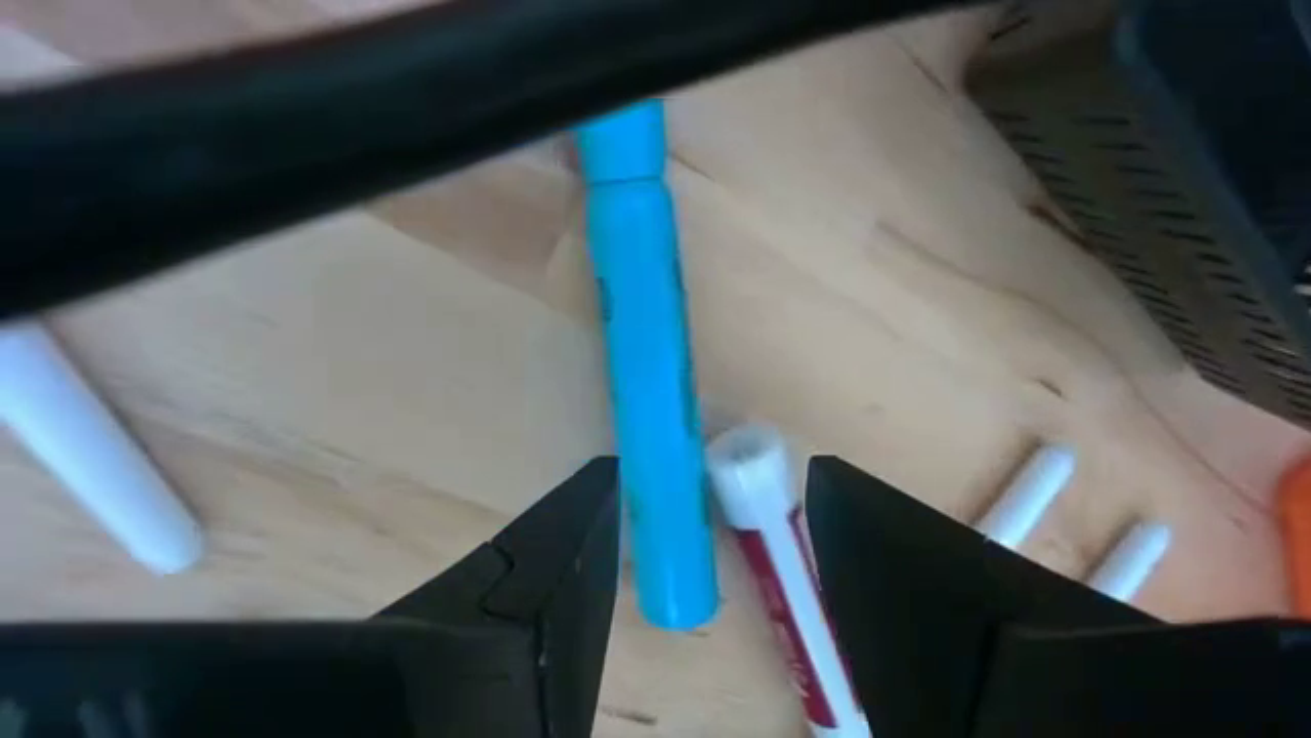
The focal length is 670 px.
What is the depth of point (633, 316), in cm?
12.5
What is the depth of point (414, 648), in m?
0.035
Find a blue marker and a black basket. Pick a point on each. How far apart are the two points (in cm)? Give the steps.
Blue marker: at (621, 140), depth ≈ 11.7 cm
Black basket: at (1144, 95), depth ≈ 11.3 cm
Gap across the image ≈ 9.0 cm
Depth gap = 11.7 - 11.3 = 0.4 cm
Distance = √(gap across the image² + depth gap²) = √(9.0² + 0.4²) = 9.0 cm
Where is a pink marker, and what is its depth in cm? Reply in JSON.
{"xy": [748, 452], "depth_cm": 14.5}
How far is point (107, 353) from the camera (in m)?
0.114
